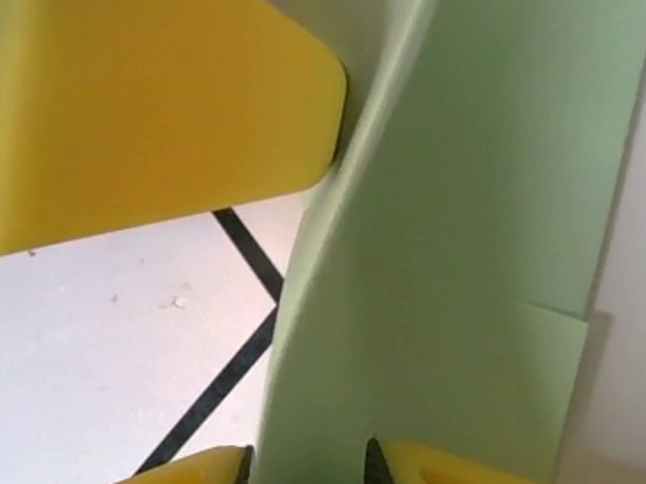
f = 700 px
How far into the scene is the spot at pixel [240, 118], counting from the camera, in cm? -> 6.8 cm
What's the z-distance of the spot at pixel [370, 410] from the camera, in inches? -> 3.7 in
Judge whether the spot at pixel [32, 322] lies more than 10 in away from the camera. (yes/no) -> no
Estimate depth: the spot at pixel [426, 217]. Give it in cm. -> 9.3 cm
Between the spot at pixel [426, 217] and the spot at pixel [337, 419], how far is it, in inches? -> 1.2 in
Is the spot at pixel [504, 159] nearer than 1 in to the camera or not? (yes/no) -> no
